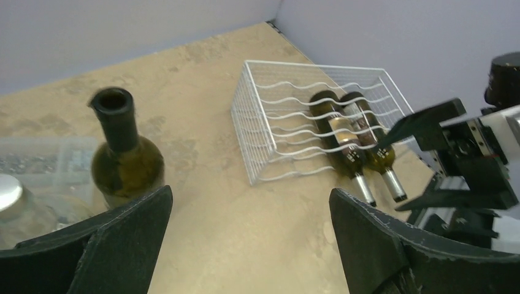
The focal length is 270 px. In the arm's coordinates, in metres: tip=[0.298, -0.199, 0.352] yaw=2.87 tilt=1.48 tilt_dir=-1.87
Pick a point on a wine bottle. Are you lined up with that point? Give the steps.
Wine bottle: pixel (127, 160)
Where the gripper would land if lowered vertically: (198, 289)
Error right in the image ≈ -0.099 m
Error up in the image ≈ 0.075 m
Image right, in the arm's axes = (cos(yaw), sin(yaw)) = (cos(2.87), sin(2.87)) = (-0.963, 0.268)
Image up, in the arm's axes = (-sin(yaw), cos(yaw)) = (-0.268, -0.963)
Move = error right * image right + error up * image up = -0.099 * (-0.963, 0.268) + 0.075 * (-0.268, -0.963) = (0.075, -0.099) m
Target = tip + move = (0.298, -0.199) + (0.075, -0.099) = (0.373, -0.298) m
Distance to move = sqrt(0.075^2 + (-0.099)^2) = 0.124 m
Lined up (within 0.02 m)? 0.124 >= 0.02, so no
